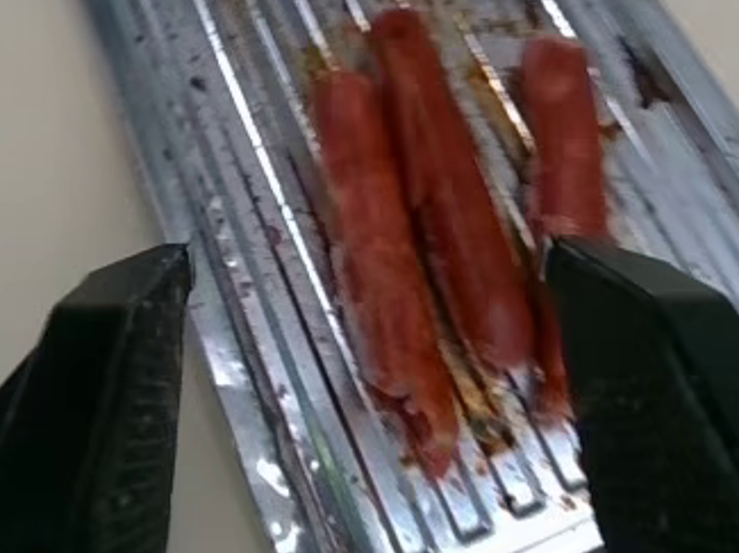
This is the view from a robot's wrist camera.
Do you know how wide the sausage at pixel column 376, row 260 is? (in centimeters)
1.7cm
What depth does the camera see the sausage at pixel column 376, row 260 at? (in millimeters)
About 189mm.
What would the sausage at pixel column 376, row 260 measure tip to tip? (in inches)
Around 3.7in, longest side.
